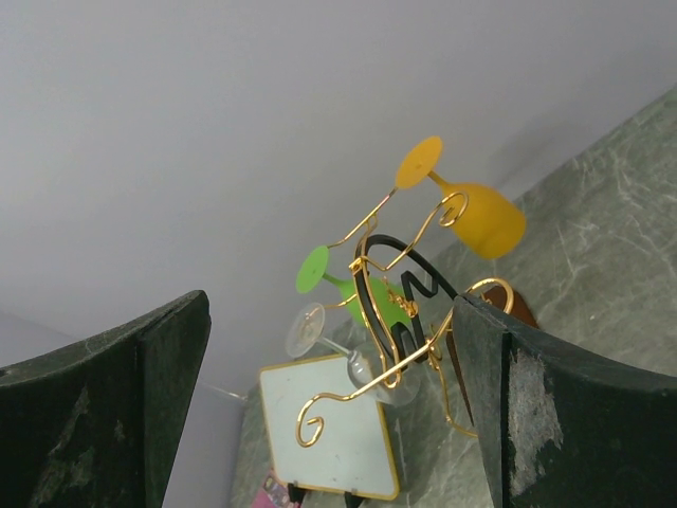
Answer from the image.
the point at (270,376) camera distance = 0.78 m.
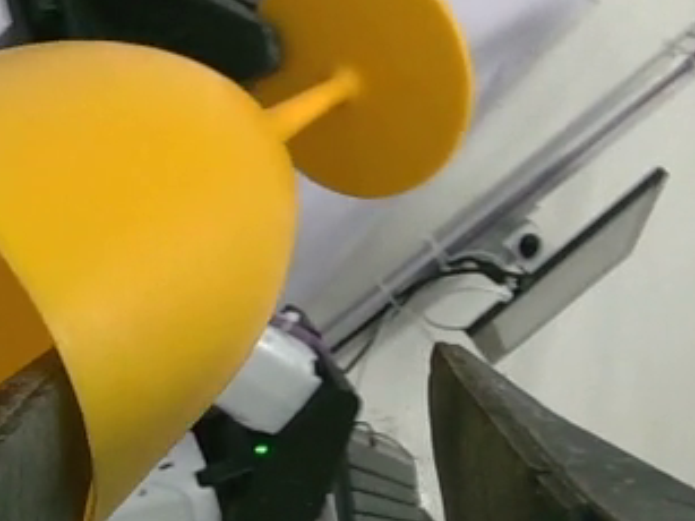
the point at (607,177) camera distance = 1.07 m.
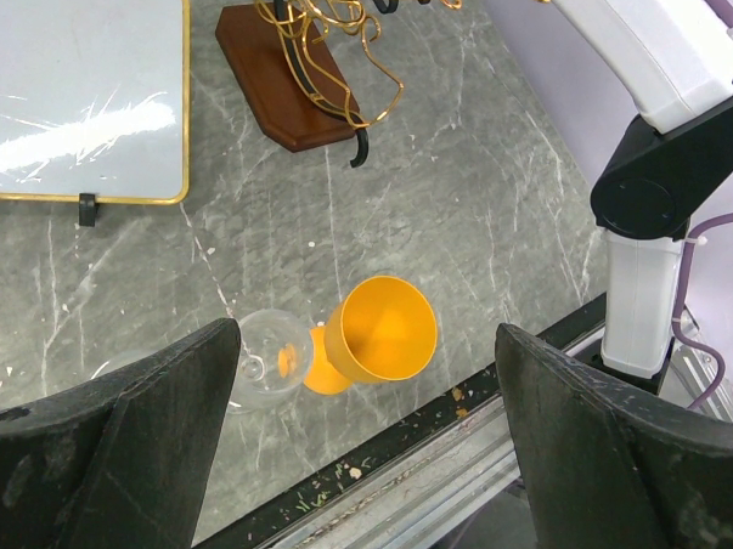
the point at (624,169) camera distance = 0.33 m.
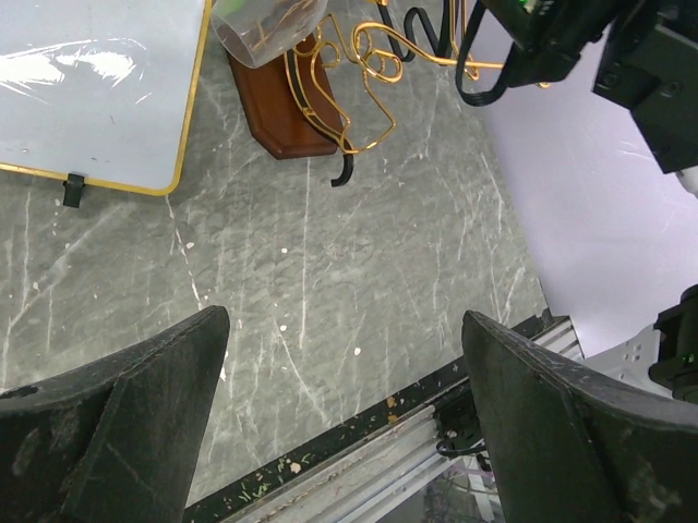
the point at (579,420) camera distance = 0.08 m.
